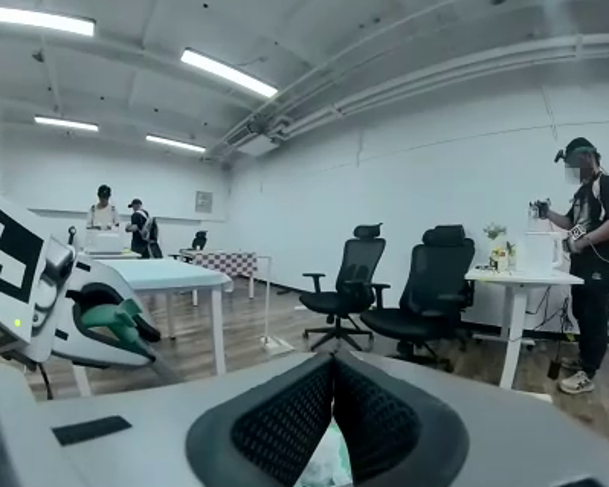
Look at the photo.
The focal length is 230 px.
which one is more distant the spot at column 301, row 110 or the spot at column 165, row 209
Tell me briefly.
=> the spot at column 165, row 209
Give the 3D distance separating the spot at column 440, row 330 and the spot at column 339, row 179. Tell me briefly.
=> 8.9 feet
Let me know the depth of the spot at column 440, row 330. Tell me briefly.
=> Depth: 3.6 feet.
What's the front-to-back distance from the spot at column 467, row 292 to the spot at column 222, row 129, relative to the camera? Tell me briefly.
=> Roughly 9.7 feet.
depth from camera for the spot at column 153, row 216
Tell me briefly.
=> 16.1 feet, roughly.
